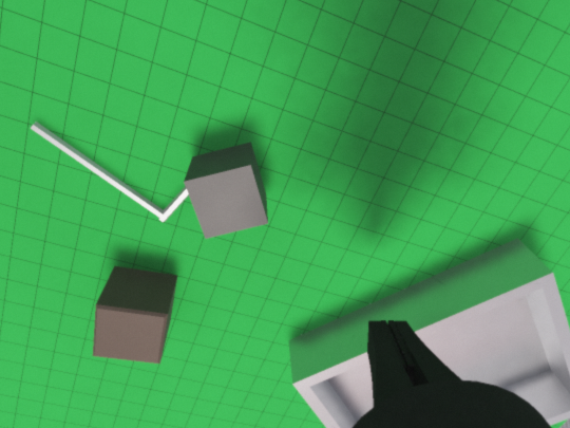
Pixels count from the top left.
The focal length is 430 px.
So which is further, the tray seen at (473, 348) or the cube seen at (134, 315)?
tray
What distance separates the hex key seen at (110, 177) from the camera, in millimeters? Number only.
193
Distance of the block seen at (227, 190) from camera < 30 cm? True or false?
True
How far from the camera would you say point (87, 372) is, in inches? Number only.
9.9
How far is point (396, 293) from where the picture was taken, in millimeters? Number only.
239
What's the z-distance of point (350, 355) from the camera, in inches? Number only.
8.7
